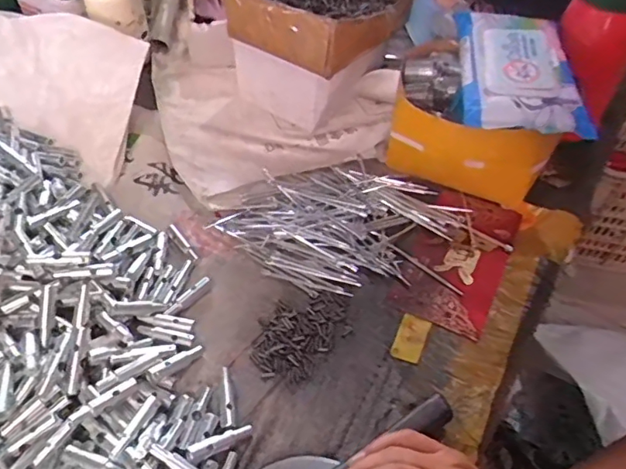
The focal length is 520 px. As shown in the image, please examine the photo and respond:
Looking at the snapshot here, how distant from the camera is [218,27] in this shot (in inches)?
23.81

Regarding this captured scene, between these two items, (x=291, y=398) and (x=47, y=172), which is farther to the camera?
(x=47, y=172)

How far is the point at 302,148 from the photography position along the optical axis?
612mm

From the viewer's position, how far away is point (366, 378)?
43.0 centimetres

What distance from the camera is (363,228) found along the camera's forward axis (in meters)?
0.53

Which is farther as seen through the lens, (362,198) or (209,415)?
(362,198)

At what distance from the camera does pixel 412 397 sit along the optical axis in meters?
0.42

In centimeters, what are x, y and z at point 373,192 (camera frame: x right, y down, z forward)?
(6.5, -4.5, 55.3)

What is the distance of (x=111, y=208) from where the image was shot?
1.767ft

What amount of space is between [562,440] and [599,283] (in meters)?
0.58

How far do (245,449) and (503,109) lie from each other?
0.37 meters

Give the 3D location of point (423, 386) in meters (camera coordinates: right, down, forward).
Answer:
(0.090, 0.124, 0.425)

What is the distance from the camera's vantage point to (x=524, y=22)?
1.895 feet

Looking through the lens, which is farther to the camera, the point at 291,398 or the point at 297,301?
the point at 297,301

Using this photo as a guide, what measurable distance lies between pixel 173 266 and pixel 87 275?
0.07 m

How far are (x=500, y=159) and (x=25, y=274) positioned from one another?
46.4 cm

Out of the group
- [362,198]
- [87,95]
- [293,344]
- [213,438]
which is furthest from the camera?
[87,95]

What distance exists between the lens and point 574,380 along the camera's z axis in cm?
91.5

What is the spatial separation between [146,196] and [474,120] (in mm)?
341

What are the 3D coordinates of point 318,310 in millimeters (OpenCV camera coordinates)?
(5, 69, 470)

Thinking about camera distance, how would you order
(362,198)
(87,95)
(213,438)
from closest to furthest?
1. (213,438)
2. (362,198)
3. (87,95)

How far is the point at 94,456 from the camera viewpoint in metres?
0.37

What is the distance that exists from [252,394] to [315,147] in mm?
308
